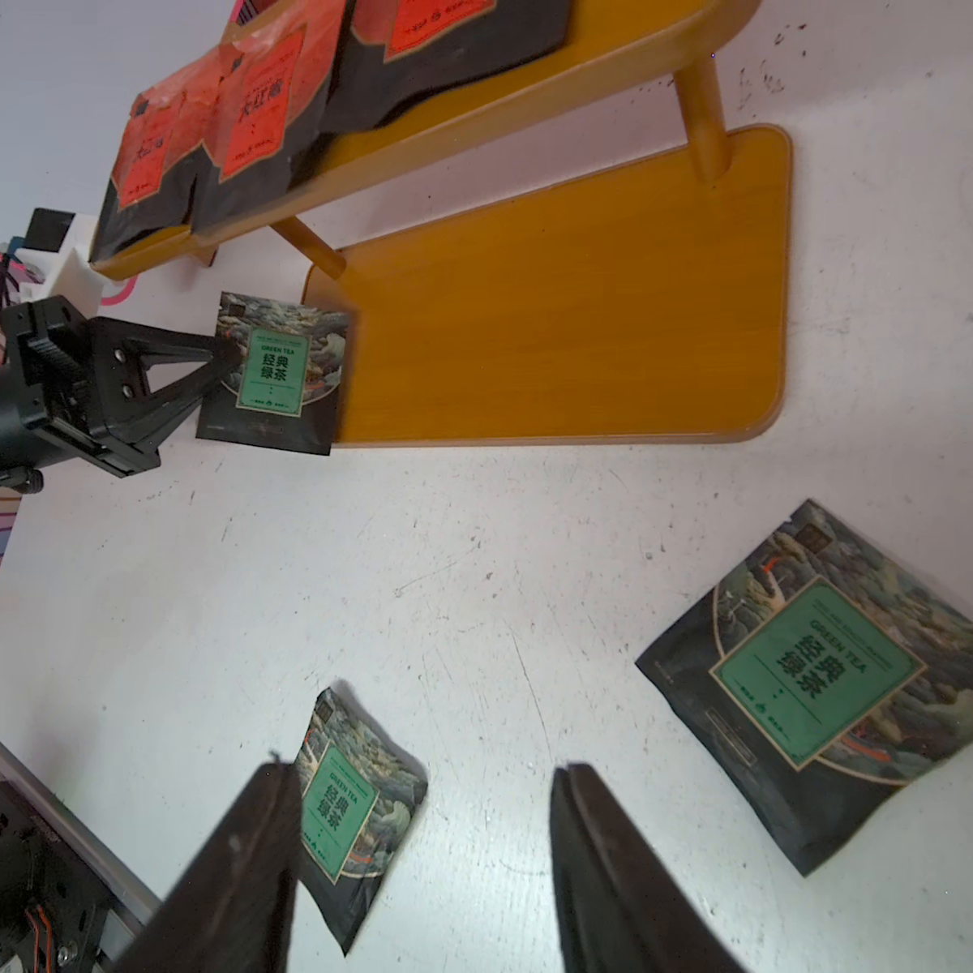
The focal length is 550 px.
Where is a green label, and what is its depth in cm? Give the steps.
Location: (814, 670)
Edge pixels: (755, 722), (871, 621)
Size in the image = sqrt((871 - 755)**2 + (722 - 621)**2) = 154 px
Real size ~ 5.0 cm
Distance = focal length * real size / size in the image = 550 * 5.0 / 154 = 17.9 cm
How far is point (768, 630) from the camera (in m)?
0.197
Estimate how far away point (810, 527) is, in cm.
20.1
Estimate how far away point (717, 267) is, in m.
0.236
